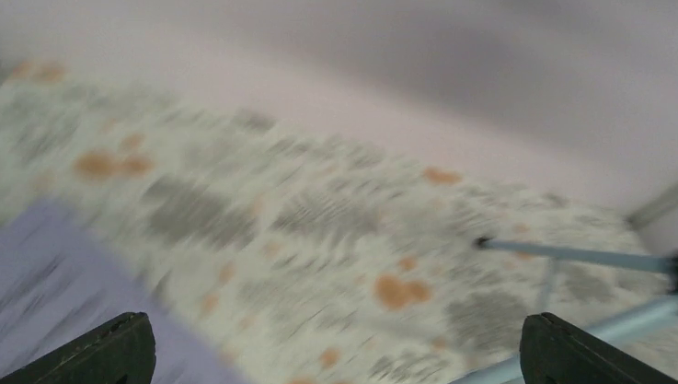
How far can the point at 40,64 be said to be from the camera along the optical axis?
48.5 centimetres

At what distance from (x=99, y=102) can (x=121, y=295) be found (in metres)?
0.264

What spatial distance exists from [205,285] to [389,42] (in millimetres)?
373

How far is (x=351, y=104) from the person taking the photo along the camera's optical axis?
1.939 feet

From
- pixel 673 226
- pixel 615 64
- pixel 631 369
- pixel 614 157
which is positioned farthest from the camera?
pixel 673 226

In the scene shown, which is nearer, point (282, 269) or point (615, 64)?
point (282, 269)

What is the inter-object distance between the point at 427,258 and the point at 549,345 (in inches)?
18.56

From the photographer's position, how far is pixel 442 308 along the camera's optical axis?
0.500 m

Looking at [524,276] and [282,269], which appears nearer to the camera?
[282,269]

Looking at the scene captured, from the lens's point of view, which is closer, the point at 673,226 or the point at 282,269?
the point at 282,269

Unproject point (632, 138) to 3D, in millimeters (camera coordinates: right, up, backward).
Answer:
(520, 95, -709)

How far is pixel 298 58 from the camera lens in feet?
1.720

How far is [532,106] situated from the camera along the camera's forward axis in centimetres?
63.0

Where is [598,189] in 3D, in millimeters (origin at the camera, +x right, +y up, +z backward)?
(529, 6, -816)

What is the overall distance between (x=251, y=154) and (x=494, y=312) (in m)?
0.387

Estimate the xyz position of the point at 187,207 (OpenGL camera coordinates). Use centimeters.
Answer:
(-17.0, -1.7, -44.1)

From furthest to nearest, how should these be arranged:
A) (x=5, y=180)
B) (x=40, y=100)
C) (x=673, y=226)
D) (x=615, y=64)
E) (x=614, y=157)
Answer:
1. (x=673, y=226)
2. (x=614, y=157)
3. (x=615, y=64)
4. (x=40, y=100)
5. (x=5, y=180)

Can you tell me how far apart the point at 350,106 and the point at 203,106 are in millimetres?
212

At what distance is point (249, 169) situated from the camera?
1.696 feet

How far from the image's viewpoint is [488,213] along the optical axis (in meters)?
0.673

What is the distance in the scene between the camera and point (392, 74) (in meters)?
0.557

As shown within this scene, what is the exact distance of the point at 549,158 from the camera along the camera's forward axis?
2.388ft

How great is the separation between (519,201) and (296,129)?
43.5 cm
